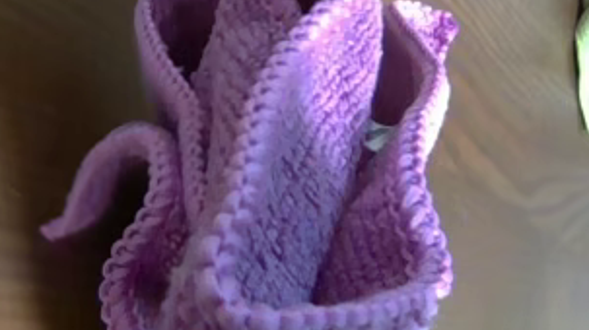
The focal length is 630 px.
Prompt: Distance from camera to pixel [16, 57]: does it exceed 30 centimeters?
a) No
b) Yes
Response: a

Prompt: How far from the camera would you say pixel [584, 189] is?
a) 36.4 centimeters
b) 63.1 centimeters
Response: b

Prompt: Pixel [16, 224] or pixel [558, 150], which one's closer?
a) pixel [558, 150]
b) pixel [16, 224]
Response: b

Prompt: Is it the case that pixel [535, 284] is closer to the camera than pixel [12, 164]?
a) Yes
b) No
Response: b

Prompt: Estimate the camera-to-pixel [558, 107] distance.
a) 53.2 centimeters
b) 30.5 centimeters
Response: a

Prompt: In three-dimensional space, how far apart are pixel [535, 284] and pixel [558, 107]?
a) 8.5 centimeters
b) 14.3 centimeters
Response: b

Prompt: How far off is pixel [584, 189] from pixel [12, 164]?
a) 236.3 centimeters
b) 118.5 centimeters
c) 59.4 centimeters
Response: c

